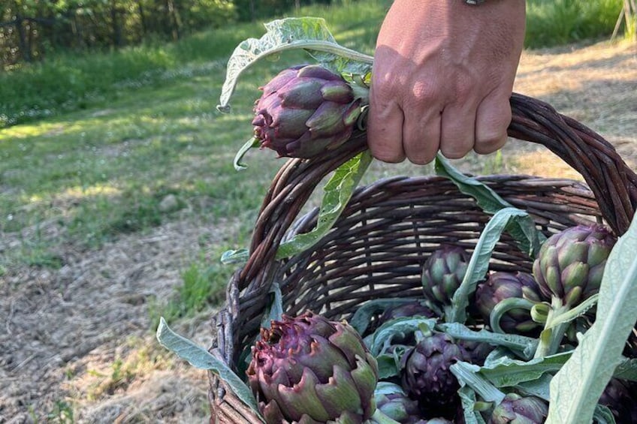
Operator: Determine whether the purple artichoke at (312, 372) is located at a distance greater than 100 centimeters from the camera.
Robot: no
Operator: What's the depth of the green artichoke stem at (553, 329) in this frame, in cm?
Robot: 74.7
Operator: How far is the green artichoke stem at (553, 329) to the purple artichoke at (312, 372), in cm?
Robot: 21.0
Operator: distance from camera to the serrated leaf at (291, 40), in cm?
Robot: 73.1
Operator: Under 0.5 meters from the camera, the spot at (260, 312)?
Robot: no
